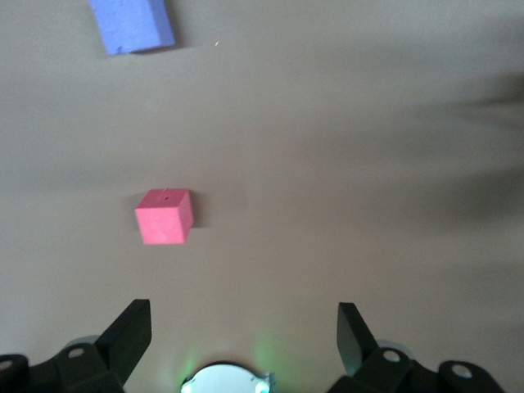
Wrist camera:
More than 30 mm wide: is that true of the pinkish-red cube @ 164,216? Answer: Yes.
